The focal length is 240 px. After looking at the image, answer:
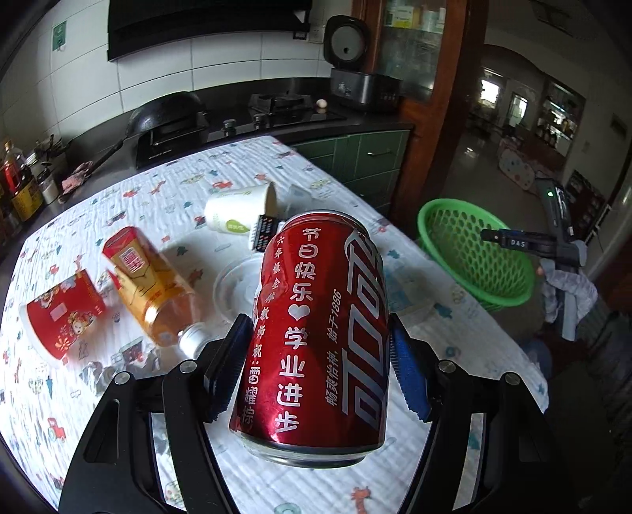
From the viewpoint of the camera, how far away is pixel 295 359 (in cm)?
7.5

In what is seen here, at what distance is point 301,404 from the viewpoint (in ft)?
0.214

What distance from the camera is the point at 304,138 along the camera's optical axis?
2.329 ft

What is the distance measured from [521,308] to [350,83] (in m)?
1.685

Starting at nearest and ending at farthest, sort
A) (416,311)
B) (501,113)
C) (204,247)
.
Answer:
(416,311) → (204,247) → (501,113)

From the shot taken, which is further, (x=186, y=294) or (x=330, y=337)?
(x=186, y=294)

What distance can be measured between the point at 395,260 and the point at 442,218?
0.256 meters

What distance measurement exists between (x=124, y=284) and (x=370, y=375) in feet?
0.730

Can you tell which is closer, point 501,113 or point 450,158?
point 450,158

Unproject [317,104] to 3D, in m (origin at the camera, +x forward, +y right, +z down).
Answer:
(0.901, -0.004, -0.647)

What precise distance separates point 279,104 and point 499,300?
0.916m

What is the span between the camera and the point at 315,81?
3.467ft

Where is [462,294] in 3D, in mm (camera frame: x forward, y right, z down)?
(269, 183, 50)

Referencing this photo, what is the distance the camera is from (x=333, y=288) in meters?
0.092

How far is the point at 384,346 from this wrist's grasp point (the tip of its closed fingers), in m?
0.047

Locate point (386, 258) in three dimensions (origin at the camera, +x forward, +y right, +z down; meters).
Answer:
(0.304, 0.087, 0.003)

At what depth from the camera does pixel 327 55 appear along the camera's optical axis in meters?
0.855

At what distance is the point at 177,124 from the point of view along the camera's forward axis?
24.15 inches

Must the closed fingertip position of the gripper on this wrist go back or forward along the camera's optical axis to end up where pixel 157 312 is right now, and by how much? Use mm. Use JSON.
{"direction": "forward", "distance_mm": 31}

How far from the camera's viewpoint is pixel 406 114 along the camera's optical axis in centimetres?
98.0

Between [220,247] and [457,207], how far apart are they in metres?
0.470

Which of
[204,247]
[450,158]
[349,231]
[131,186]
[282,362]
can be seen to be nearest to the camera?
[282,362]

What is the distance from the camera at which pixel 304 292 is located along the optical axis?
9.0 cm

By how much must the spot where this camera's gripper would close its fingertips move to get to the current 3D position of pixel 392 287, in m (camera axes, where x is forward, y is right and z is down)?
(0.142, 0.086, 0.002)

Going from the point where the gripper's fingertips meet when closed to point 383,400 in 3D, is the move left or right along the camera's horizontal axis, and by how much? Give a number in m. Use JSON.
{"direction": "right", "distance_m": 0.025}

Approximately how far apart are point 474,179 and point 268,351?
10.387 ft

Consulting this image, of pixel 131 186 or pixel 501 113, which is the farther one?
pixel 501 113
